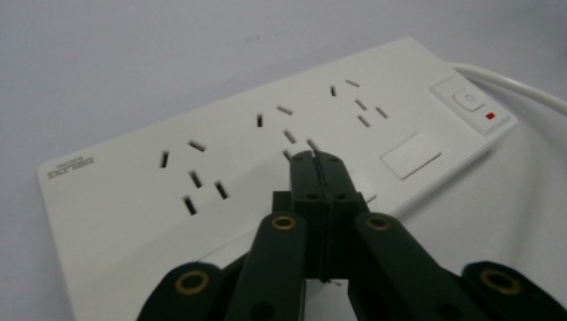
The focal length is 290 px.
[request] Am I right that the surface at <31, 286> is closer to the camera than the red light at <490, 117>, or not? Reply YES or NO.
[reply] YES
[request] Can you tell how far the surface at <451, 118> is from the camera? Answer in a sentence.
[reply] Its depth is about 15.0 cm.
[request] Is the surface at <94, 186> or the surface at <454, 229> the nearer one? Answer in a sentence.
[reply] The surface at <94, 186> is closer to the camera.
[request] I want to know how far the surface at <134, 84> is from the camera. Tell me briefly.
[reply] Around 16.7 cm.
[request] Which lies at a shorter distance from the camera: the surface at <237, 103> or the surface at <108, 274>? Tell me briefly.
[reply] The surface at <108, 274>.
